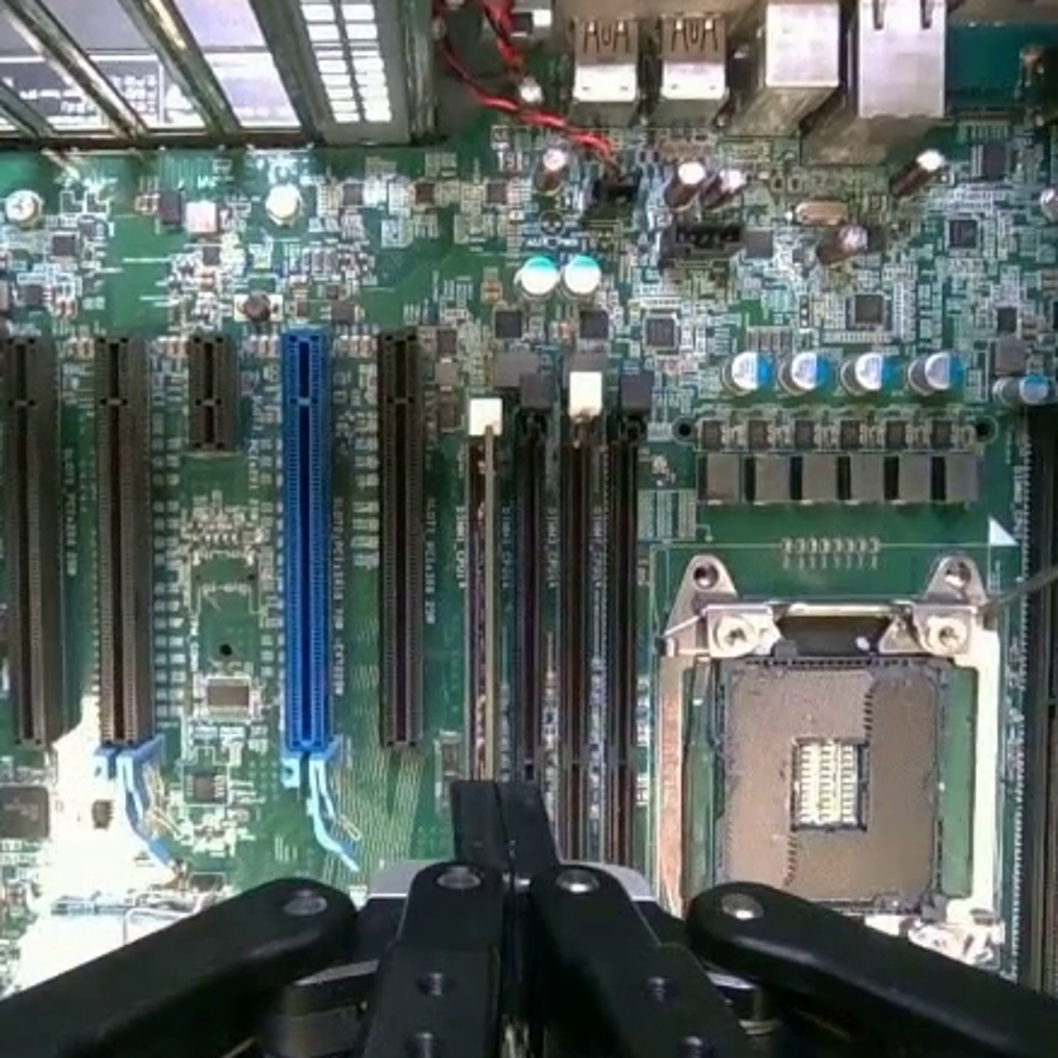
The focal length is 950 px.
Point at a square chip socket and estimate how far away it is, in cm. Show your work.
Location: (836, 779)
Opposite edges: (680, 742), (999, 745)
Size in pixels = sqrt((999 - 680)^2 + (745 - 742)^2) = 319 px
Actual size ≈ 7.2 cm
Distance = focal length * actual size / size in pixels = 950 * 7.2 / 319 = 21.4 cm
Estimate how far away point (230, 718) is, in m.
0.215
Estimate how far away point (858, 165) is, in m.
0.207
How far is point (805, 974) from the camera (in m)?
0.097
